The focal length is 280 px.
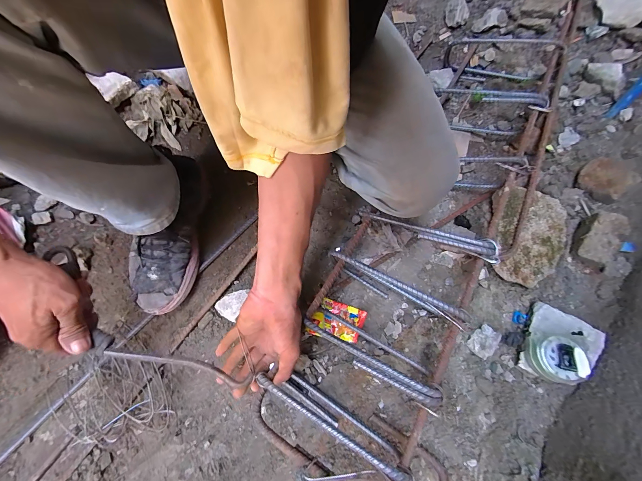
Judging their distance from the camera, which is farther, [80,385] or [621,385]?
[80,385]

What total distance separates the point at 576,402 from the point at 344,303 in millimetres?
342

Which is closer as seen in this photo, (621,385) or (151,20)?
(151,20)

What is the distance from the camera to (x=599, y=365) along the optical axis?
1.235ft

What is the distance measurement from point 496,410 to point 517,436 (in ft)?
0.118

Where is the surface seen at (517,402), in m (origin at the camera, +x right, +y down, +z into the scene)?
(0.281, 0.232, 0.396)

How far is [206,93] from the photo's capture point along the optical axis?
0.233 m

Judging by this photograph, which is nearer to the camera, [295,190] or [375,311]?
[295,190]

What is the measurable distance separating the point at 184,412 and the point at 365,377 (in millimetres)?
277

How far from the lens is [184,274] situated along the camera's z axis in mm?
465

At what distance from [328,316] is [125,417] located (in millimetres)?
311

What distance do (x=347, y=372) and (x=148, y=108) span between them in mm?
654

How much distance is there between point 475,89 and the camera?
63.3 centimetres

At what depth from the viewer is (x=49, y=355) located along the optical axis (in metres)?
0.455

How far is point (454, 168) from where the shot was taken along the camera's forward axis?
35.0 centimetres

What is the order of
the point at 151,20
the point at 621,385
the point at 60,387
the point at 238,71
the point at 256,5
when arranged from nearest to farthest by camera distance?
the point at 256,5
the point at 238,71
the point at 151,20
the point at 621,385
the point at 60,387

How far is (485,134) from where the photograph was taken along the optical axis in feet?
1.955

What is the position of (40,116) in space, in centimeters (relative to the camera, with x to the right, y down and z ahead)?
(-21.7, -9.6, 21.4)

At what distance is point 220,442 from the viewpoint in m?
0.397

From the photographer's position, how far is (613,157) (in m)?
0.538

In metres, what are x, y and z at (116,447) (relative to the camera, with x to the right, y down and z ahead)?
(-0.294, 0.299, 0.399)

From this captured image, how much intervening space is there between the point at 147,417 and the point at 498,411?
0.489m

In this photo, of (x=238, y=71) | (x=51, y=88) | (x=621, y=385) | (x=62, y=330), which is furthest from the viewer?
(x=621, y=385)
